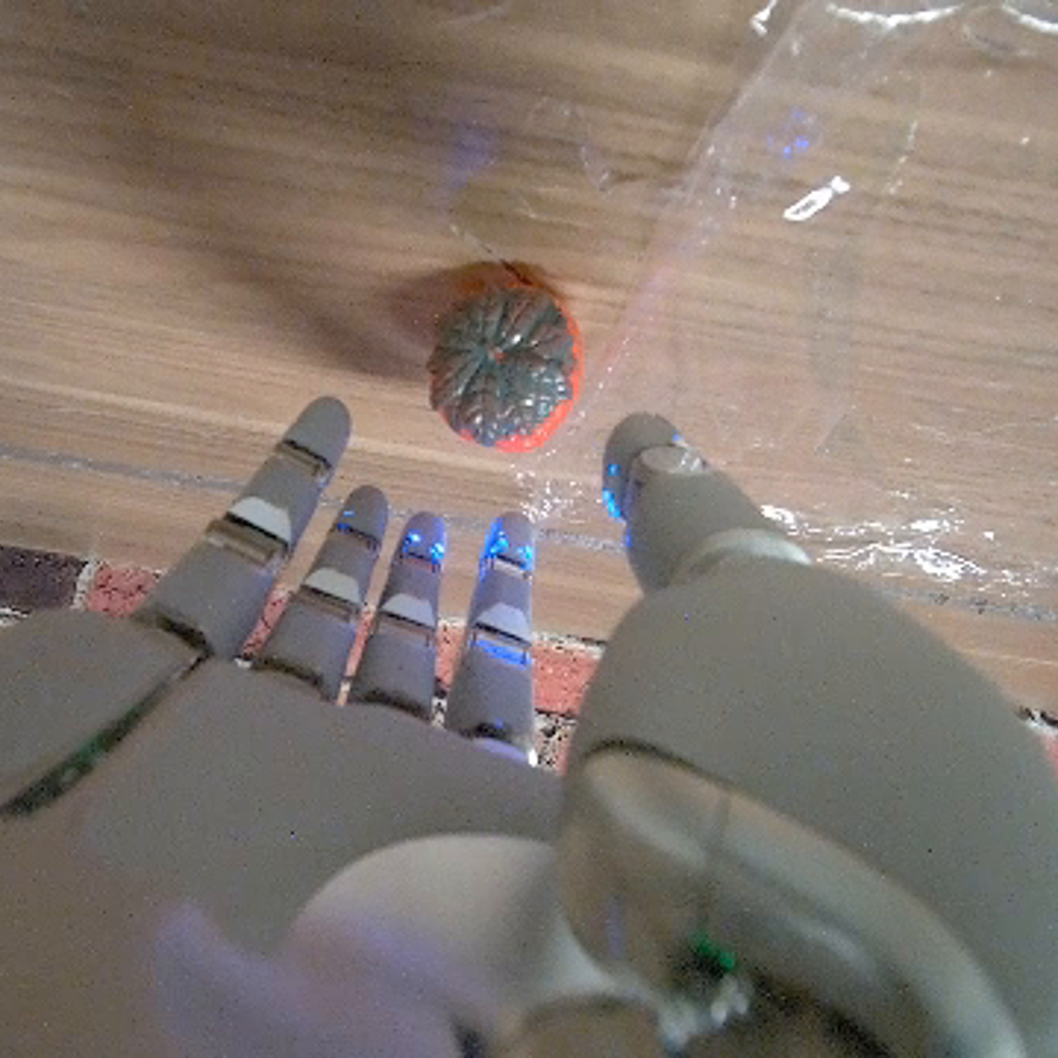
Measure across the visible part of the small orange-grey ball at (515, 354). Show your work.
Real size ≈ 4.1 cm
Opposite edges: (448, 423), (566, 304)
Size in the image = √((566 − 448)² + (423 − 304)²) = 168 px
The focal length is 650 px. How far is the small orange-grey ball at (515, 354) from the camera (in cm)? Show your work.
Depth = focal length × real size / size in the image = 650 × 4.1 / 168 = 15.9 cm
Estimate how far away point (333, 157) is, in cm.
14.5
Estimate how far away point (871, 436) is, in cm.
22.0
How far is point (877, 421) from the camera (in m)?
0.211
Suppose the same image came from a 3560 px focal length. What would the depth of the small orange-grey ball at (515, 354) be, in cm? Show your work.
Depth = focal length × real size / size in the image = 3560 × 4.1 / 168 = 86.9 cm
